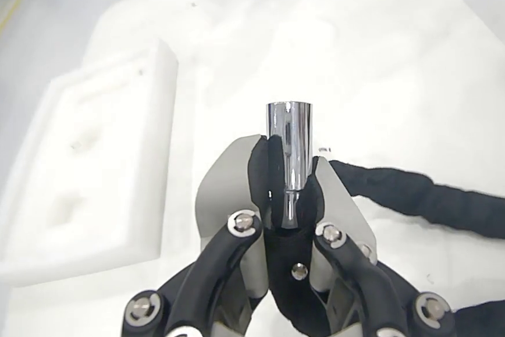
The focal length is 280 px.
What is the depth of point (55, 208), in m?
0.297
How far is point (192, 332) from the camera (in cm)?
6.0
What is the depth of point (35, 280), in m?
0.277
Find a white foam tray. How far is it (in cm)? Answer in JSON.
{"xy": [82, 198], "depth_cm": 29.1}
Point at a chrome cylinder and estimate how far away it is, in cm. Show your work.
Location: (290, 120)
Edge pixels: (289, 102), (291, 228)
Span in pixels = √((291 - 289)² + (228 - 102)²) = 126 px
True span ≈ 5.0 cm
Distance = focal length · true span / span in pixels = 280 · 5.0 / 126 = 11.1 cm
